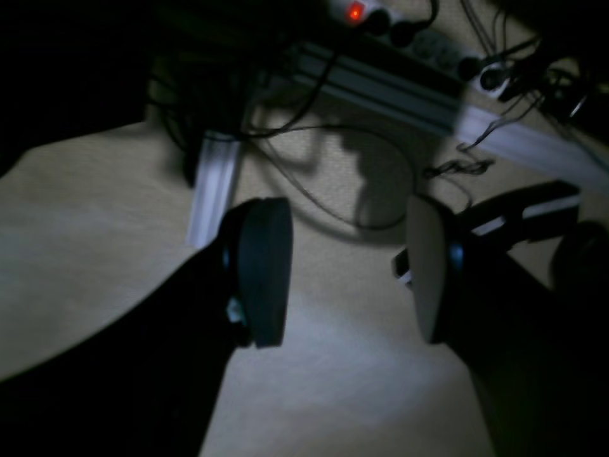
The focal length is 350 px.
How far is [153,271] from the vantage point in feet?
0.942

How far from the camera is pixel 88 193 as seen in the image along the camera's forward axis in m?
0.265

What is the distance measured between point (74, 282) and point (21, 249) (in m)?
0.043

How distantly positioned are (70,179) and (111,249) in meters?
0.057

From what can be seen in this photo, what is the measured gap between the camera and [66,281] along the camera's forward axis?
294mm

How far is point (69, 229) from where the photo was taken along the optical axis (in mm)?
277

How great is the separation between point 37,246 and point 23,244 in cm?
1.0

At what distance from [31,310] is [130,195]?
0.455 feet

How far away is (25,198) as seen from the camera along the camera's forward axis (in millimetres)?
268

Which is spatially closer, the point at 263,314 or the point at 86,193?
the point at 263,314

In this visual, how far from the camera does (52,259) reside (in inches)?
11.30

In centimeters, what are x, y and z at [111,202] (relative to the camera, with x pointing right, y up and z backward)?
(-13.7, 1.8, -26.7)

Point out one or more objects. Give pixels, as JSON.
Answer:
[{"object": "power strip", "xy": [357, 11]}, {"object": "aluminium rail", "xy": [382, 89]}]

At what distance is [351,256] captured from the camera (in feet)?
0.905

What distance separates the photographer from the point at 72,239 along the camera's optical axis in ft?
0.919

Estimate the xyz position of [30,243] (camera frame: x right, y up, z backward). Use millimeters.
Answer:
(-203, -11, -282)
